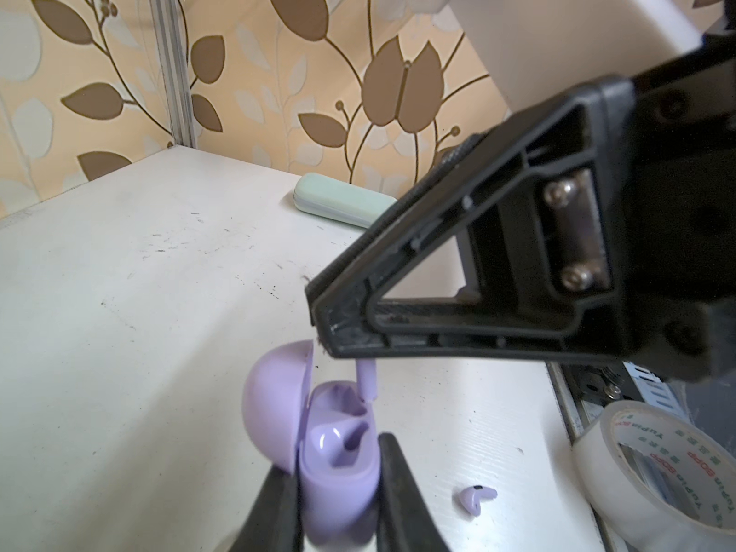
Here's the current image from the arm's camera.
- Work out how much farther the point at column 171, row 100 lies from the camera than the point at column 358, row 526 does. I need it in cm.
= 55.4
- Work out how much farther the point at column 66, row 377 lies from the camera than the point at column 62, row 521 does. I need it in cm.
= 6.3
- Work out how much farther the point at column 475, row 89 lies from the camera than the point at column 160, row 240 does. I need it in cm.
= 17.3
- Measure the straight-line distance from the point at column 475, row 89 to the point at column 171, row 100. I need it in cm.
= 61.8
